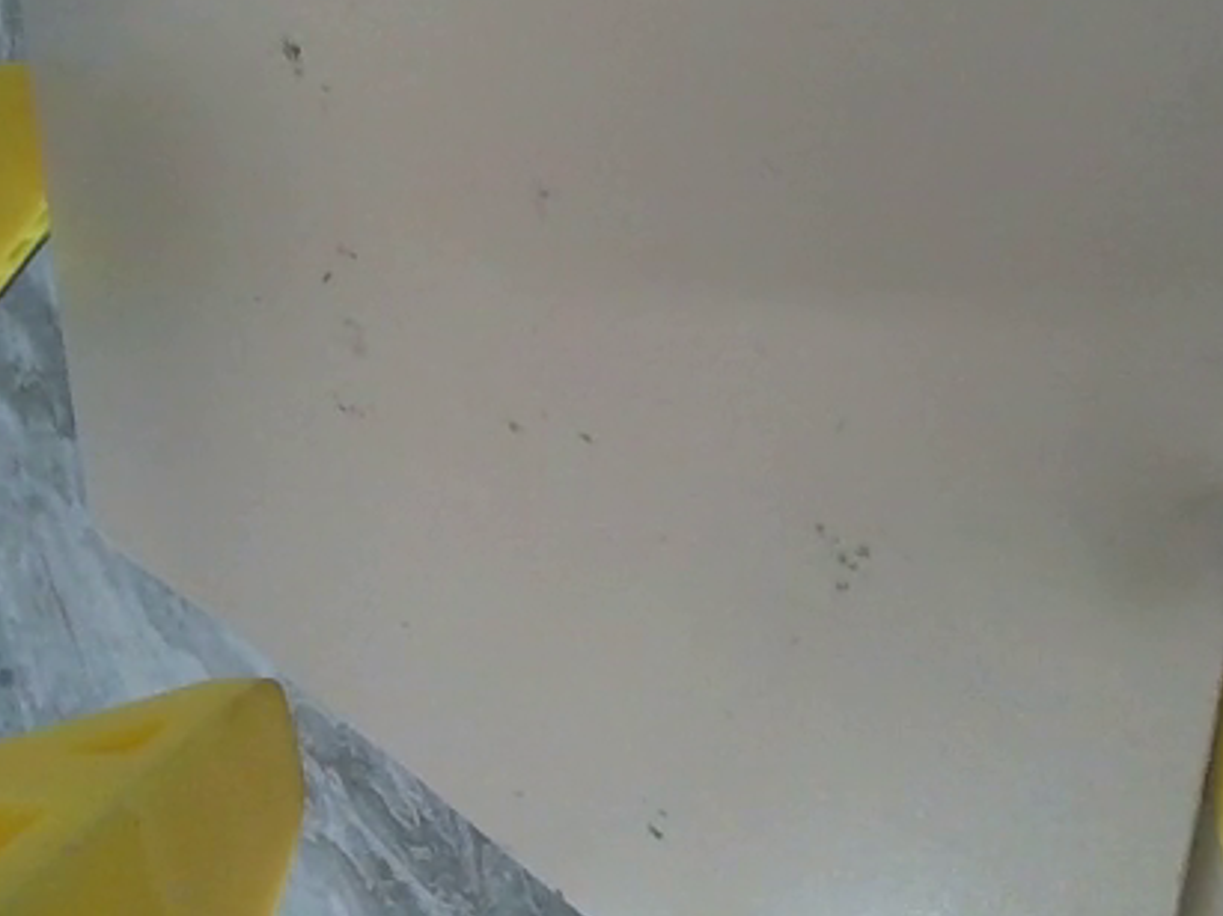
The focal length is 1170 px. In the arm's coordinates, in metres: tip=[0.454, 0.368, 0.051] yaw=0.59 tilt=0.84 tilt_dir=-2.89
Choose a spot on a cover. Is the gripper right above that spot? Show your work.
Cover: at (739, 165)
Spot straight below the gripper: (934, 627)
Offset right in the image ≈ -0.021 m
Offset up in the image ≈ 0.042 m
Image right, in the arm's axes = (cos(yaw), sin(yaw)) = (cos(0.59), sin(0.59)) = (0.831, 0.556)
Image up, in the arm's axes = (-sin(yaw), cos(yaw)) = (-0.556, 0.831)
Move = offset right · image right + offset up · image up = -0.021 · (0.831, 0.556) + 0.042 · (-0.556, 0.831) = (-0.041, 0.023) m
Target = tip + move = (0.454, 0.368) + (-0.041, 0.023) = (0.413, 0.391) m
Length of the move = √((-0.041)² + 0.023²) = 0.047 m
Lined up (within 0.02 m)? 0.047 ≥ 0.02, so no
